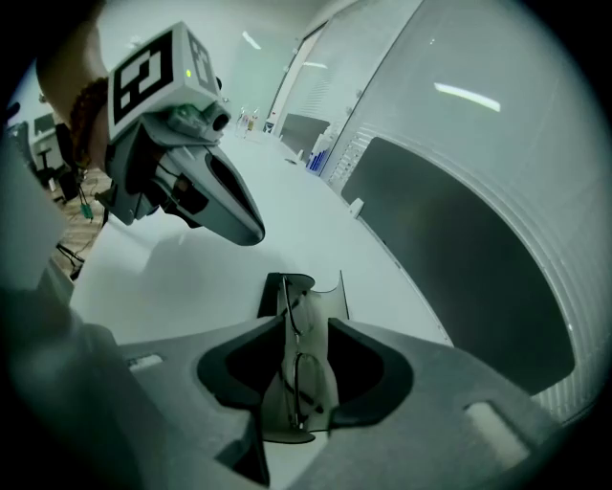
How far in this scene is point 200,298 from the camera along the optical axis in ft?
0.426

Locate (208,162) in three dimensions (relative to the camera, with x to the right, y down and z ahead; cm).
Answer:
(-7.2, -6.2, 8.6)

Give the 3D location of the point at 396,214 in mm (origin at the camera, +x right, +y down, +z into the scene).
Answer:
(224, -77, 324)

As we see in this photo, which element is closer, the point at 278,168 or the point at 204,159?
the point at 204,159

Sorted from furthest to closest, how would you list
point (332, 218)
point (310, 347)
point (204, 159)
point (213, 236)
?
1. point (332, 218)
2. point (213, 236)
3. point (310, 347)
4. point (204, 159)

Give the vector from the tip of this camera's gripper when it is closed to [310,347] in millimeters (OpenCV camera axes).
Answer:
(11, 55, 29)

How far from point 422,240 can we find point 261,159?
1.938 ft

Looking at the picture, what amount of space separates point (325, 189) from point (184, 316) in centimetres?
52.4

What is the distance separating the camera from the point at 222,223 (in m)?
0.094

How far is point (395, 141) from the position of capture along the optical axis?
0.335 m

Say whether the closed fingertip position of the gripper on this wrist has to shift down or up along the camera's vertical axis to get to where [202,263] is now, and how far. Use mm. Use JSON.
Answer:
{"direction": "up", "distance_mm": 31}

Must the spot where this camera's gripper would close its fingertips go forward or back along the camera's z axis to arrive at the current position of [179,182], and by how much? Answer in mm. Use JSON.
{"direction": "back", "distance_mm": 38}

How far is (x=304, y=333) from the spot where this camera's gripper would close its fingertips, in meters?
0.058

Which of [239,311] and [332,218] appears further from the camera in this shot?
[332,218]

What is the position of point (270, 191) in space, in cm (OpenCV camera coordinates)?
(-8.9, -13.2, 33.8)

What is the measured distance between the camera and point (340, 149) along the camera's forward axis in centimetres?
51.8

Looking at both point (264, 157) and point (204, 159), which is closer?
point (204, 159)

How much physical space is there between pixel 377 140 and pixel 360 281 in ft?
1.367

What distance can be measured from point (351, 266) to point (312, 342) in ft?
0.526

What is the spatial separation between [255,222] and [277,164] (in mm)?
520

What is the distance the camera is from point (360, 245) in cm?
32.7

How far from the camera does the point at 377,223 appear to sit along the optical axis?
0.370m

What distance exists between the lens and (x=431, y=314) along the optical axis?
0.239 meters

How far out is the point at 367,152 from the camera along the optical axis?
389 millimetres

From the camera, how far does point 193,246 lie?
0.539 ft

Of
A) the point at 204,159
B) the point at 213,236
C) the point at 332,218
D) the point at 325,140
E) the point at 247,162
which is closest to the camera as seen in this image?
the point at 204,159

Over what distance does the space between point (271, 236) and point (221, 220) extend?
5.53 inches
